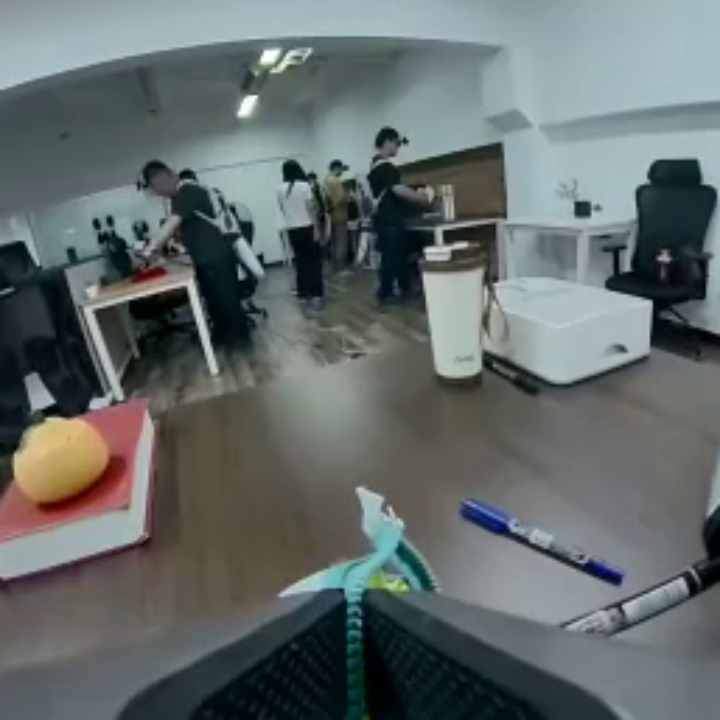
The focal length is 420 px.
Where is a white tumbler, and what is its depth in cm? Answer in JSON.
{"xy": [455, 275], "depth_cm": 51.7}
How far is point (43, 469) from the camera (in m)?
0.349
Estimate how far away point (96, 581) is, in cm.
32.7
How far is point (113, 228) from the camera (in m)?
4.883
